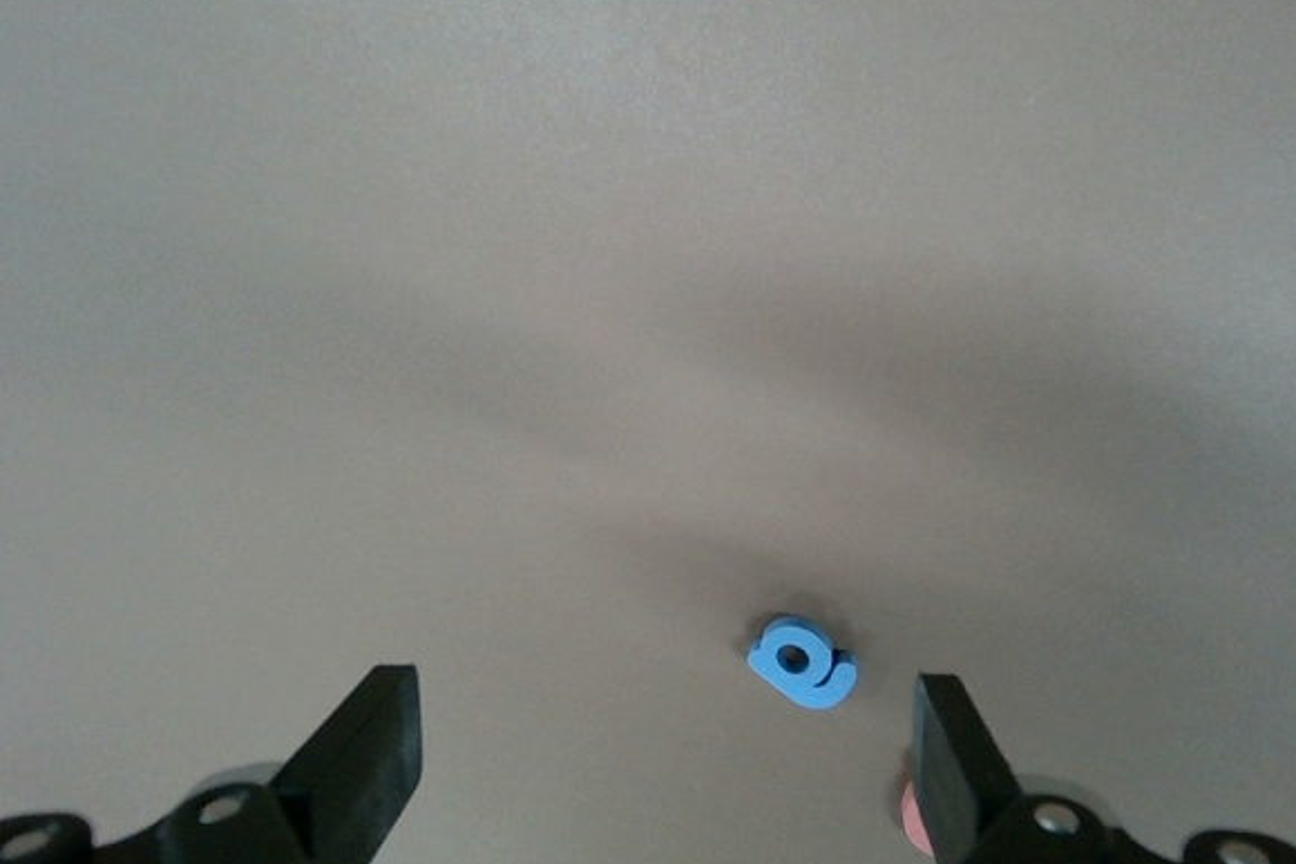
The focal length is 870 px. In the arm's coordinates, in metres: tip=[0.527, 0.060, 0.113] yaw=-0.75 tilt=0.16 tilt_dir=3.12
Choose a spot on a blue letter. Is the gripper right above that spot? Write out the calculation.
Blue letter: pixel (803, 664)
Where the gripper would land: (735, 508)
Offset right in the picture ≈ 0.022 m
Offset up in the picture ≈ -0.053 m
Picture right, in the arm's axes = (cos(yaw), sin(yaw)) = (cos(-0.75), sin(-0.75)) = (0.732, -0.682)
Picture up, in the arm's axes = (-sin(yaw), cos(yaw)) = (0.682, 0.732)
Move = offset right × picture right + offset up × picture up = 0.022 × (0.732, -0.682) + (-0.053) × (0.682, 0.732) = (-0.020, -0.054) m
Goal = tip + move = (0.527, 0.060) + (-0.020, -0.054) = (0.507, 0.006) m
Distance to move = √((-0.020)² + (-0.054)²) = 0.058 m
Lined up (within 0.02 m)? 0.058 ≥ 0.02, so no
